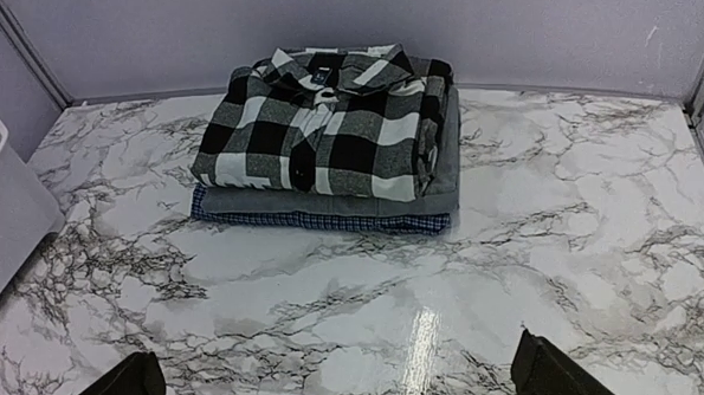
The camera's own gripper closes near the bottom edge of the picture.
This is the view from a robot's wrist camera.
would 20 centimetres of forward travel leave the gripper short of the cloth at pixel (331, 122)
1. No
2. Yes
Answer:
2. Yes
Could you tell me how far to the left or right the cloth at pixel (331, 122) is from the fingers in cm?
Answer:
0.6 centimetres to the right
